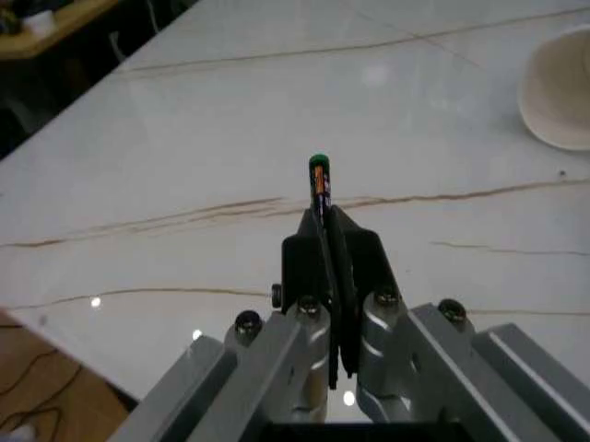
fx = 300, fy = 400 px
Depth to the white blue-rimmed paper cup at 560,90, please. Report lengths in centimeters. 26.3 cm
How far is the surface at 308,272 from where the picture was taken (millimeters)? 102 mm
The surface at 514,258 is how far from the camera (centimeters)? 21.4 cm
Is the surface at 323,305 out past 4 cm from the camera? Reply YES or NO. YES
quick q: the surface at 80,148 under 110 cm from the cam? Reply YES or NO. YES
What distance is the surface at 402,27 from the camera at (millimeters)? 474 mm
